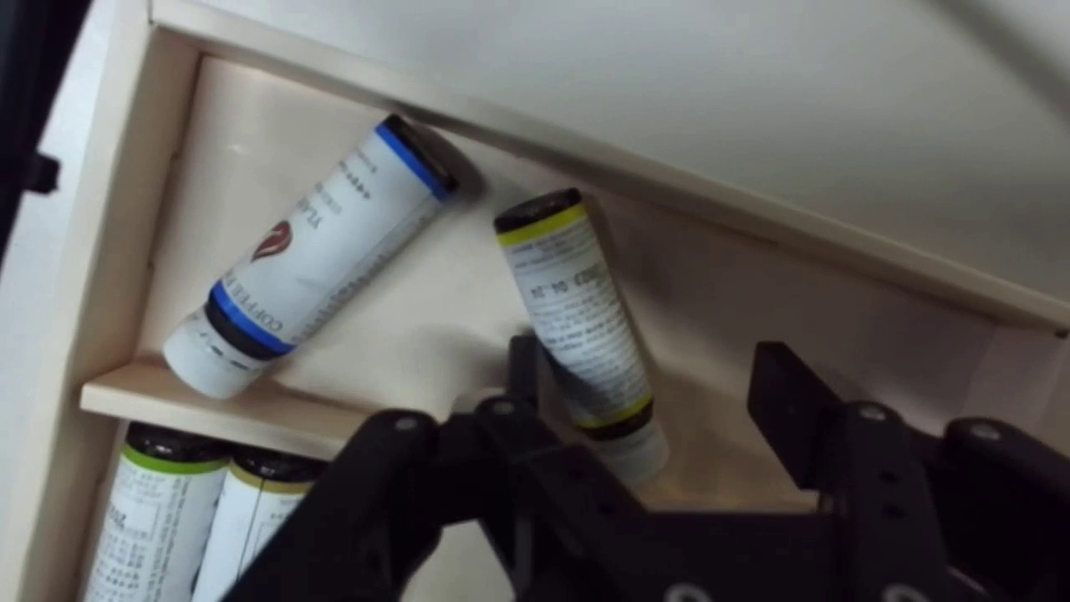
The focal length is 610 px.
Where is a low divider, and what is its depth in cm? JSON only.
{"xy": [226, 415], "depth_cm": 14.4}
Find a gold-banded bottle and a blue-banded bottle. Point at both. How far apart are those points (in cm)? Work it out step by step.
Gold-banded bottle: at (251, 517), depth ≈ 15.0 cm
Blue-banded bottle: at (327, 251), depth ≈ 13.8 cm
Offset across the image ≈ 6.8 cm
Depth offset = 15.0 - 13.8 = 1.2 cm
Distance = √(offset across the image² + depth offset²) = √(6.8² + 1.2²) = 6.9 cm
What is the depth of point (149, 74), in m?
0.130
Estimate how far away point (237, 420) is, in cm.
14.5
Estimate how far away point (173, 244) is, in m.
0.153
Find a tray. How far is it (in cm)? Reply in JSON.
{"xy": [109, 210], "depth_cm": 13.0}
